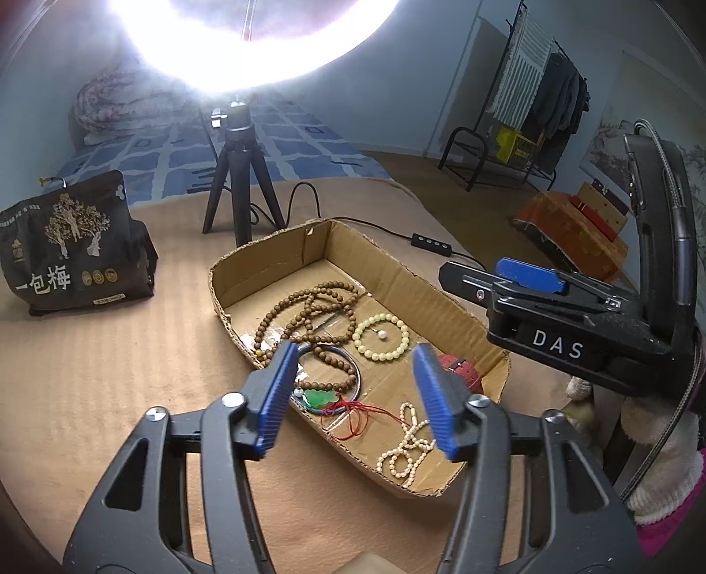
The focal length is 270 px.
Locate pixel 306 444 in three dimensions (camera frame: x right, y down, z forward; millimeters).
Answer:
(-39, 136, 191)

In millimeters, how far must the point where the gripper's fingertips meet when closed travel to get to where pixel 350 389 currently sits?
122

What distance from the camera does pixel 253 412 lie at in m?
0.07

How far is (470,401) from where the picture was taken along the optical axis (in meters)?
0.08

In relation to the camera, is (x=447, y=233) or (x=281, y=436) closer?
(x=281, y=436)

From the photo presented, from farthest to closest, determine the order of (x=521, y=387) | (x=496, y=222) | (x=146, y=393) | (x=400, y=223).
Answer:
(x=496, y=222) > (x=400, y=223) > (x=521, y=387) > (x=146, y=393)

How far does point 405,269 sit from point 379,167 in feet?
1.57

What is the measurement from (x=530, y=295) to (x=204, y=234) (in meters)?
0.38

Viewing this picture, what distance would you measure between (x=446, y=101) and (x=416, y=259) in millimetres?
1903

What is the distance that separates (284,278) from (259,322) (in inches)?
2.79

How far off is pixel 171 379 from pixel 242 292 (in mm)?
119

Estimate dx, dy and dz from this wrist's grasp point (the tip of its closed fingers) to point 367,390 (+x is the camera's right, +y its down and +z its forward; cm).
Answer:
(1.2, 6.8, 10.5)

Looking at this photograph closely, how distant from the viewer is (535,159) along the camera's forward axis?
1.81m

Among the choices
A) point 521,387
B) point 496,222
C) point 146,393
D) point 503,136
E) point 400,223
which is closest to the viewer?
point 146,393

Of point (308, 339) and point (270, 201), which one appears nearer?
point (308, 339)

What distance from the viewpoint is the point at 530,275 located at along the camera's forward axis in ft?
0.56

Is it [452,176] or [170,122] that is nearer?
[170,122]

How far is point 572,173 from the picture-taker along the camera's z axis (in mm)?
2044

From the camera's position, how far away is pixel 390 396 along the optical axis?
234mm

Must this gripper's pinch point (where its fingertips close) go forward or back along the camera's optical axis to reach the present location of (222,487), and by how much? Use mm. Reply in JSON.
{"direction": "back", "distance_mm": 89}

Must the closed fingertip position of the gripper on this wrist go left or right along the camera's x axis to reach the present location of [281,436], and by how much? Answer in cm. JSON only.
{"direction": "left", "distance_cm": 6.0}

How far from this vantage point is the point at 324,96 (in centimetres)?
132.6

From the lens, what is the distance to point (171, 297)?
0.838ft

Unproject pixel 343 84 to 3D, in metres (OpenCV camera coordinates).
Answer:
(-0.062, -1.146, 1.306)

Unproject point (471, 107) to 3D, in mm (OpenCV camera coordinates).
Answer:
(964, -1401, 1752)

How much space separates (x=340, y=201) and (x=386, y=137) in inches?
60.62

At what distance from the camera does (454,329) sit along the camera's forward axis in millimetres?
267
